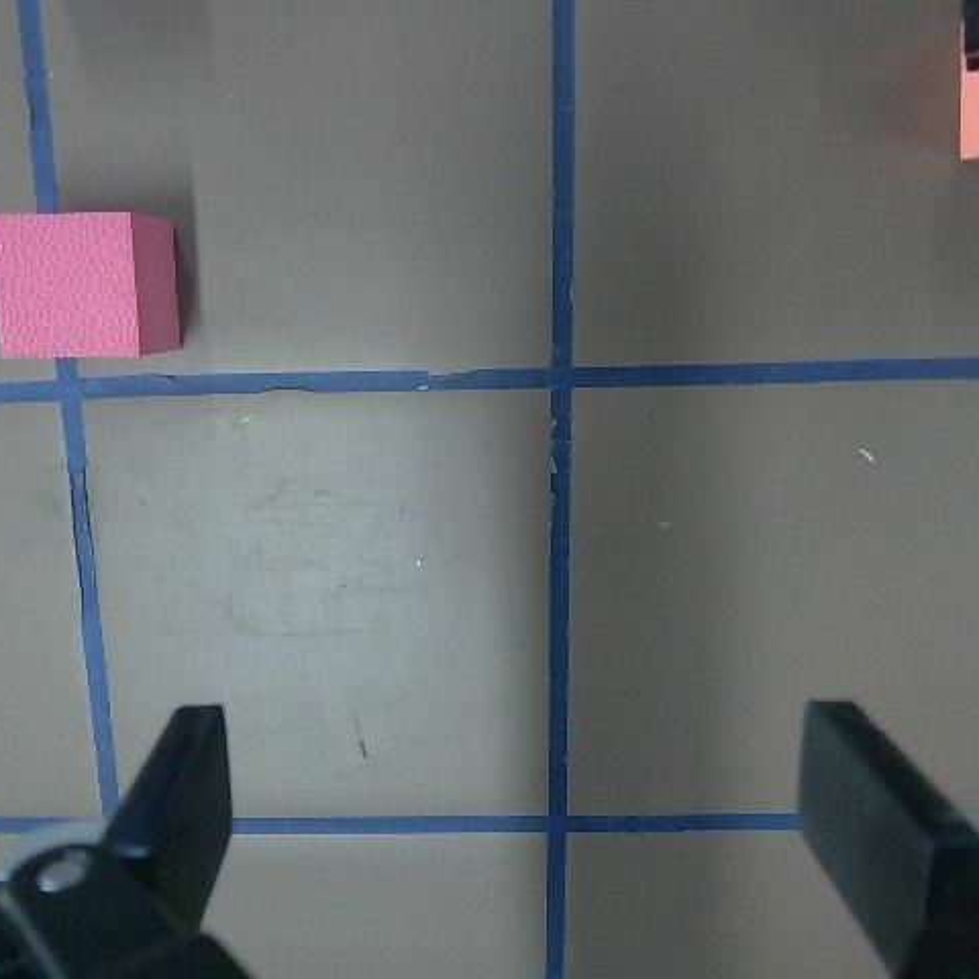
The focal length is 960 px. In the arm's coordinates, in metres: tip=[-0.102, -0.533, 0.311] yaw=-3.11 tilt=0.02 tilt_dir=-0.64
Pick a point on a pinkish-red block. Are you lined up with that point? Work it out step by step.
Pinkish-red block: at (82, 282)
Where the gripper would land: (491, 443)
Offset right in the picture: about -0.167 m
Offset up in the picture: about 0.076 m
Picture right, in the arm's axes = (cos(yaw), sin(yaw)) = (cos(-3.11), sin(-3.11)) = (-1.000, -0.032)
Picture up, in the arm's axes = (-sin(yaw), cos(yaw)) = (0.032, -1.000)
Move = offset right * picture right + offset up * picture up = -0.167 * (-1.000, -0.032) + 0.076 * (0.032, -1.000) = (0.169, -0.071) m
New position = tip + move = (-0.102, -0.533) + (0.169, -0.071) = (0.067, -0.604) m
Distance to move = sqrt(0.169^2 + (-0.071)^2) = 0.183 m
Lined up (within 0.02 m)? 0.183 >= 0.02, so no
